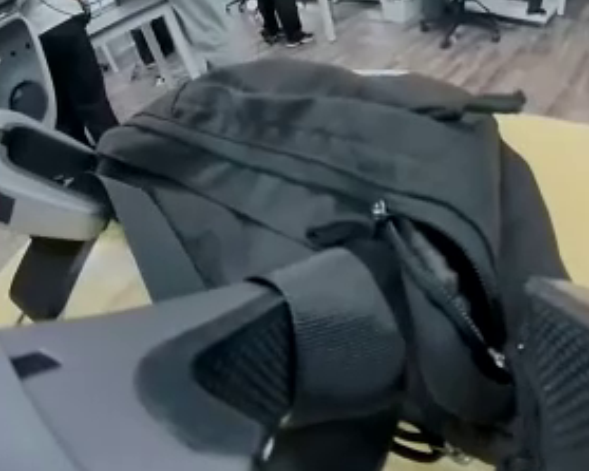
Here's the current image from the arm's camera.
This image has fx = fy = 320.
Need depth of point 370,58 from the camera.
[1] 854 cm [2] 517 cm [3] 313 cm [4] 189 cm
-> [4] 189 cm
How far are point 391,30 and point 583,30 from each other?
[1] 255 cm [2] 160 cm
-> [2] 160 cm
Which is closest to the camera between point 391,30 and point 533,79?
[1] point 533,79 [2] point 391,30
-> [1] point 533,79
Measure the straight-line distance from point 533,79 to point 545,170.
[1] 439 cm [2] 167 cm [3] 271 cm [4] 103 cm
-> [2] 167 cm
